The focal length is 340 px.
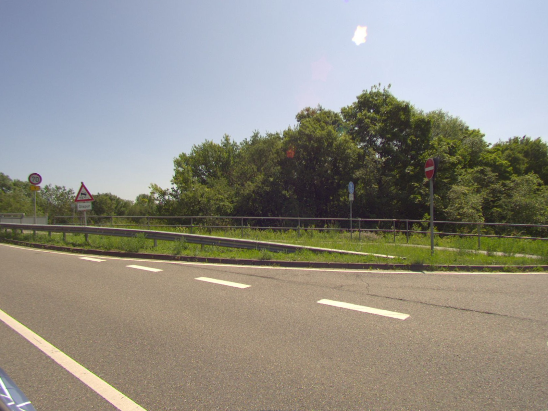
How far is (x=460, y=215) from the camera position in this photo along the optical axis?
25928 mm

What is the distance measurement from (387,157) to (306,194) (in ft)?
22.5

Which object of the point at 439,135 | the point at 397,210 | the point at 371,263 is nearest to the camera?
the point at 371,263

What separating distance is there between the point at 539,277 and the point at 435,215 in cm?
1848

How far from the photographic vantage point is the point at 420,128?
28.5 meters

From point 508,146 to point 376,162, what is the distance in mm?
21278

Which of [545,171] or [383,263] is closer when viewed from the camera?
[383,263]

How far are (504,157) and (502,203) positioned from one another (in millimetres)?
7590

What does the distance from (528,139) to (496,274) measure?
124ft

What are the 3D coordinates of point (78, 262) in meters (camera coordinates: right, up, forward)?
(-5.92, -1.68, 10.21)

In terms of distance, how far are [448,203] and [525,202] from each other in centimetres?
845

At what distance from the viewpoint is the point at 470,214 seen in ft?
74.6

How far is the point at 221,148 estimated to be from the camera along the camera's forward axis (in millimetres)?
39716

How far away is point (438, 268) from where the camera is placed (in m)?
8.66

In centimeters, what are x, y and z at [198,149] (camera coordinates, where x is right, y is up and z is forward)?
(-883, 630, 3946)

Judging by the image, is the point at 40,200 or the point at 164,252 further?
the point at 40,200

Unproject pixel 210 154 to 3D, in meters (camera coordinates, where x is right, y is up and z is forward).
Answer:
(-6.79, 5.23, 36.36)

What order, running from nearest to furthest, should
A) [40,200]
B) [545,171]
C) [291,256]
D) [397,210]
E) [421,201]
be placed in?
[291,256]
[421,201]
[397,210]
[545,171]
[40,200]

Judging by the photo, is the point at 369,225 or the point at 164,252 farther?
the point at 369,225

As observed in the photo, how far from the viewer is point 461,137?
31.1m

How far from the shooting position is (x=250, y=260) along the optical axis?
9.37 meters

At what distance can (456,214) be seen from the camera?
23.0m

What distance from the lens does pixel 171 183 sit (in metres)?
33.4
